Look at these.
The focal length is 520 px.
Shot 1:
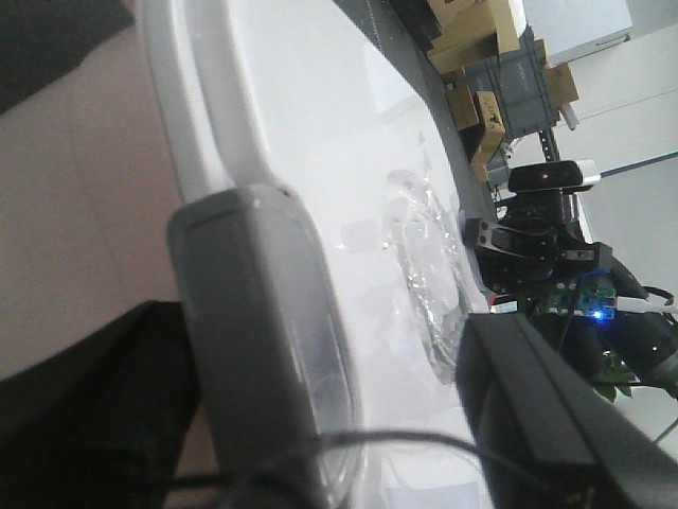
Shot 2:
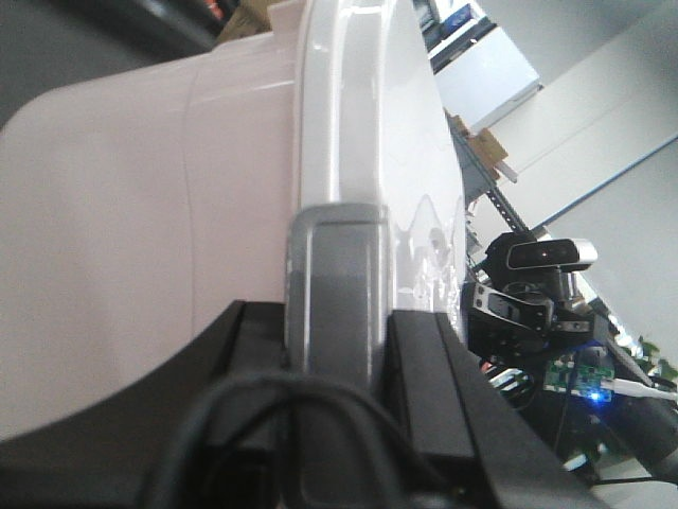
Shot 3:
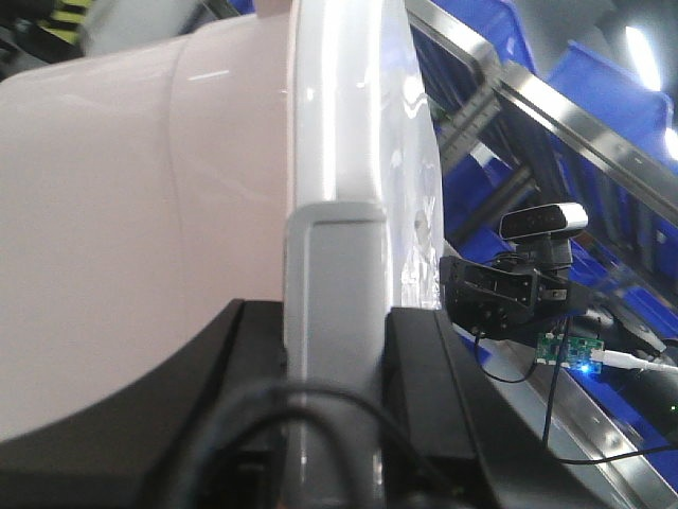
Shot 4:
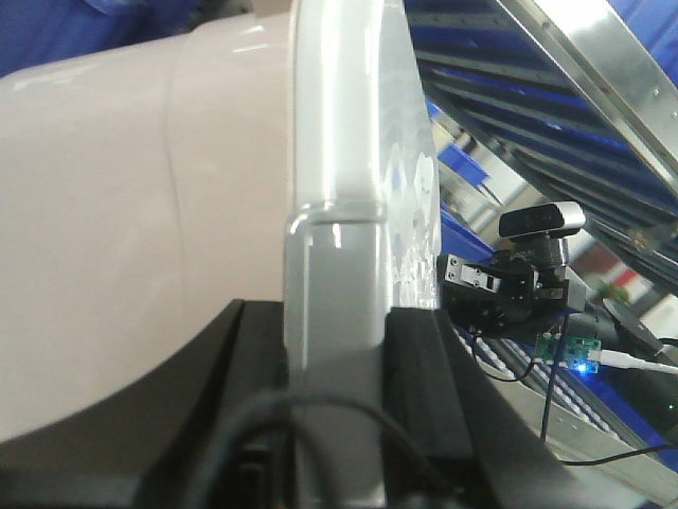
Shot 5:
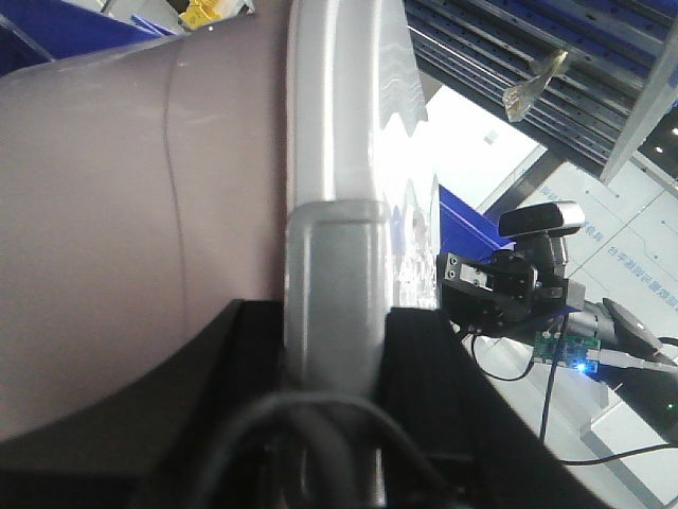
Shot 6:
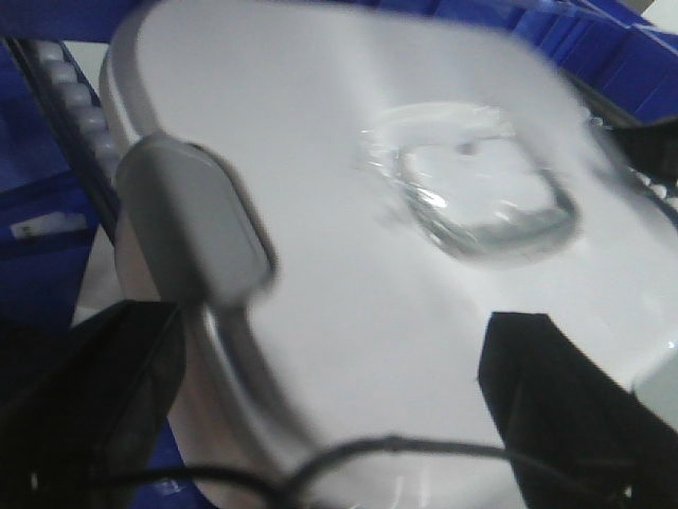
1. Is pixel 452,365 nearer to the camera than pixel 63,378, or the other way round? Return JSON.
{"result": "pixel 63,378"}
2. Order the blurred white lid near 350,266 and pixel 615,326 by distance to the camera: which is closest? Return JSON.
{"result": "blurred white lid near 350,266"}
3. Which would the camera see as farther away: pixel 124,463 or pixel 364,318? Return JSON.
{"result": "pixel 364,318"}
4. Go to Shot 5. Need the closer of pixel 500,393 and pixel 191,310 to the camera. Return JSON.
{"result": "pixel 500,393"}
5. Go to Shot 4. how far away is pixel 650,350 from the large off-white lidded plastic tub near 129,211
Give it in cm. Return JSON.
{"result_cm": 50.5}
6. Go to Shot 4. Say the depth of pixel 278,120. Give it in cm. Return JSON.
{"result_cm": 15.4}
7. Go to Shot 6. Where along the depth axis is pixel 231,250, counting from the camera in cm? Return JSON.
{"result_cm": 15.9}
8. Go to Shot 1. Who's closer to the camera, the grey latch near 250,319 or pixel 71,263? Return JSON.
{"result": "grey latch near 250,319"}
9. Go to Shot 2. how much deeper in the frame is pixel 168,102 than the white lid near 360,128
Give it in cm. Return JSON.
{"result_cm": 3.5}
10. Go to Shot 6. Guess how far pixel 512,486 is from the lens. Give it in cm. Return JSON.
{"result_cm": 15.0}
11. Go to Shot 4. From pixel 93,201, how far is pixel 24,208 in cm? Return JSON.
{"result_cm": 3.1}
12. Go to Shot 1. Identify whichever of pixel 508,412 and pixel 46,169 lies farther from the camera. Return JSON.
{"result": "pixel 46,169"}
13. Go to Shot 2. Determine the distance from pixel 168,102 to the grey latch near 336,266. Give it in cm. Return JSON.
{"result_cm": 8.3}
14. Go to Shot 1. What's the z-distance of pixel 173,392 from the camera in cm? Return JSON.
{"result_cm": 8.9}
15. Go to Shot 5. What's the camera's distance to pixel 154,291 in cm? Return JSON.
{"result_cm": 13.7}
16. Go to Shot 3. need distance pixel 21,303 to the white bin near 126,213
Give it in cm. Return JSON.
{"result_cm": 6.2}
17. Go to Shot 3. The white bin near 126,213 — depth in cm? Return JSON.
{"result_cm": 19.4}
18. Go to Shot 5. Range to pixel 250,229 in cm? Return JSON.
{"result_cm": 12.4}
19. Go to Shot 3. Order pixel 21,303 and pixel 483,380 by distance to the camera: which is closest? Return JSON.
{"result": "pixel 483,380"}
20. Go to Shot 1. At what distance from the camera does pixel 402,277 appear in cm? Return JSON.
{"result_cm": 18.8}
